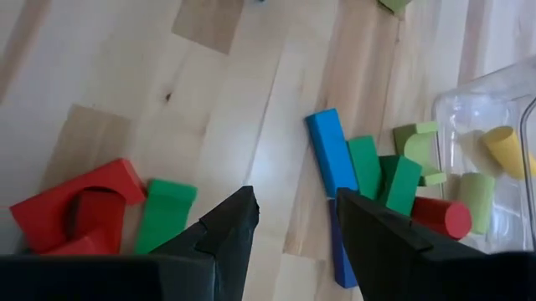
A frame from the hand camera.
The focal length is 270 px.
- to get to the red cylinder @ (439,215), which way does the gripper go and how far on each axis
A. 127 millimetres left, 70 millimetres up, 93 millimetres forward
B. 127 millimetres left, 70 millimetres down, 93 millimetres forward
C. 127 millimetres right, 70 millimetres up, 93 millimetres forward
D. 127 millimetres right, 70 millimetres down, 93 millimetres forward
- D.
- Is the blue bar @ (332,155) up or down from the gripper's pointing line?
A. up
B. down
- B.
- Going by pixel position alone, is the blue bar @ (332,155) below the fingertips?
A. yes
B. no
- B.
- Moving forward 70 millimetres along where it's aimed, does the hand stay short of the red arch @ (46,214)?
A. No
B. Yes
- A.
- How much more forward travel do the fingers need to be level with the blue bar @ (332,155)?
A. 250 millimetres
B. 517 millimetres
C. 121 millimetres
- C.
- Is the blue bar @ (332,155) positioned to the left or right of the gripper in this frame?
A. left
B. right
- B.
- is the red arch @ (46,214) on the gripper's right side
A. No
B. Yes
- A.
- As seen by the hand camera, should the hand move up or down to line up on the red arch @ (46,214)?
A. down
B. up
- A.
